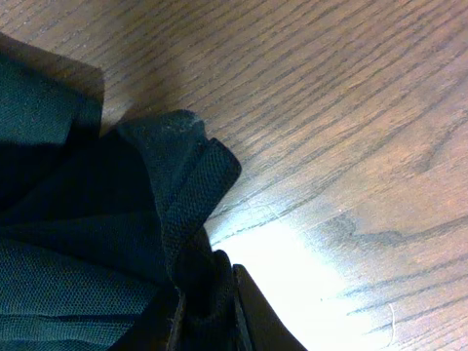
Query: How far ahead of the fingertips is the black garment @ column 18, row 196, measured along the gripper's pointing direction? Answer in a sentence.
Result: The along-axis distance from the fingertips to the black garment @ column 18, row 196 works out to 6.4 cm.
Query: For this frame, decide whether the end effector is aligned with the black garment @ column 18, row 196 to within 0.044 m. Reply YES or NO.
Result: NO
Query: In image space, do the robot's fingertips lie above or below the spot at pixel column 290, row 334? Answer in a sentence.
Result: The robot's fingertips appear above the spot at pixel column 290, row 334 in the picture.
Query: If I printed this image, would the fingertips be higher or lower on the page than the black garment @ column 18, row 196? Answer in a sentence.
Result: The fingertips are lower in the image.
